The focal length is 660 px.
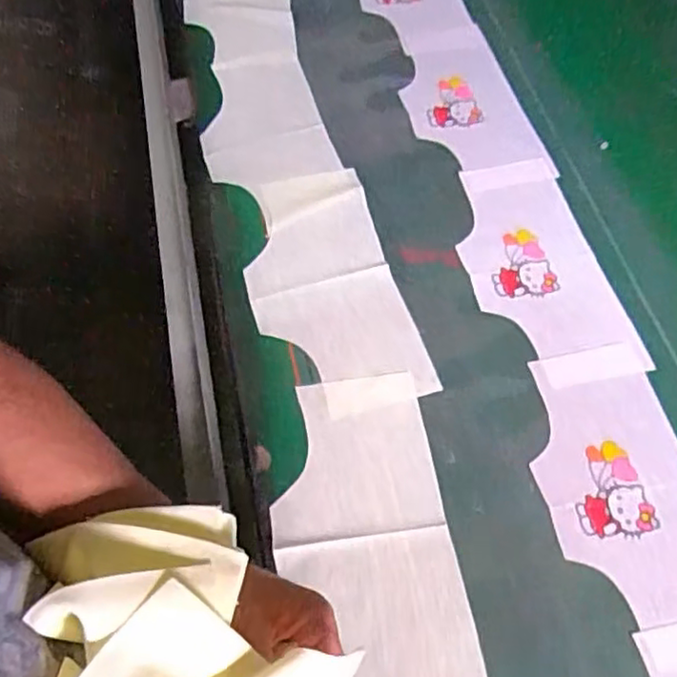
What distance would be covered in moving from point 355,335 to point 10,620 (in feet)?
1.350

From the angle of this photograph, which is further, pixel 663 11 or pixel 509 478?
pixel 663 11

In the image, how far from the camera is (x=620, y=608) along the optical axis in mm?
541

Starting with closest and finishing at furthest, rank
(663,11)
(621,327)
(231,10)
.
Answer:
(621,327) → (231,10) → (663,11)

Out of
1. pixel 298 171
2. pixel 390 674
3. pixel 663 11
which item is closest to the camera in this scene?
pixel 390 674

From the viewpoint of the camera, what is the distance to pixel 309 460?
1.982 ft

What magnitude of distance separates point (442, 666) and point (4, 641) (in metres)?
0.331

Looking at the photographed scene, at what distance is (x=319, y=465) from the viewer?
1.971 feet

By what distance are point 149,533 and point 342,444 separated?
275 millimetres

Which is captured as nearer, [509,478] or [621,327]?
[509,478]

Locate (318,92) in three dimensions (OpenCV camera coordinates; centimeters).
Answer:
(-3.0, -32.2, 89.7)

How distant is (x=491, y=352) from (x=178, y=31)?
666mm

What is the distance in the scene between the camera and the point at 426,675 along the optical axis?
504 mm

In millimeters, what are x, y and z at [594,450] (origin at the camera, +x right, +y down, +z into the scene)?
(227, 102, 614)

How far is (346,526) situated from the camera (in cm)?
57.1

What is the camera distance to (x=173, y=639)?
0.312 meters

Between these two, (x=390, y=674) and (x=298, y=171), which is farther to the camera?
(x=298, y=171)

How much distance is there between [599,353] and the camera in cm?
66.7

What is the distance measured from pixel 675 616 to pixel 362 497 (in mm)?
262

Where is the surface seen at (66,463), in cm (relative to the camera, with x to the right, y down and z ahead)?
(-17.6, 8.1, 40.9)

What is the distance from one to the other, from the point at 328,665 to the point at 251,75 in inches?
29.52

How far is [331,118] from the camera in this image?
34.16 inches

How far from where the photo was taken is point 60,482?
0.405 metres
